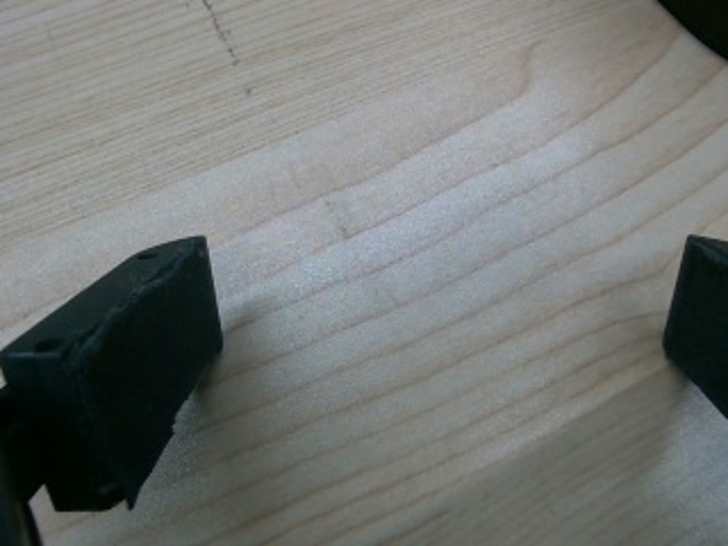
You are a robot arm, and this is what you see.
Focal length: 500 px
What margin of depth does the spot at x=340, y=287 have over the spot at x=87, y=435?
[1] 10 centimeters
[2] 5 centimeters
2
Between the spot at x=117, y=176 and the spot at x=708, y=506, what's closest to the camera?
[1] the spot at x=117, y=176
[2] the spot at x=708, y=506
2
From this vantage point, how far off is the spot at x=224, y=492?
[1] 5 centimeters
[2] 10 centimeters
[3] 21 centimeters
2
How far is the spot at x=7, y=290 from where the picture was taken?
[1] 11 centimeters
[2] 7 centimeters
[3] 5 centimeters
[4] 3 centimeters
1
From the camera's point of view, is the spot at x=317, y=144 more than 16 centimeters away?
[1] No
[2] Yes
1
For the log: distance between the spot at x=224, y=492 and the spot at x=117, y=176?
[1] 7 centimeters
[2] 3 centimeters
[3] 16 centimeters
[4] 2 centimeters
1
